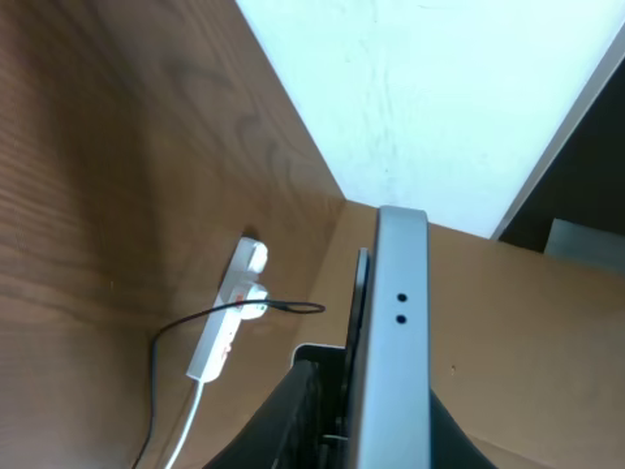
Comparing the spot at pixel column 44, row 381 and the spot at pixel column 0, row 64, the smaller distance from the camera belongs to the spot at pixel column 0, row 64.
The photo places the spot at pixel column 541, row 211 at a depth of 892 mm.
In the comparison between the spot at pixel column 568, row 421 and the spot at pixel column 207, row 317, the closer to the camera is the spot at pixel column 207, row 317.
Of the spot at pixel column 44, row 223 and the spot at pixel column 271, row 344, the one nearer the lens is the spot at pixel column 44, row 223.
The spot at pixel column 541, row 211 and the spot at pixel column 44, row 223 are 900 mm apart.
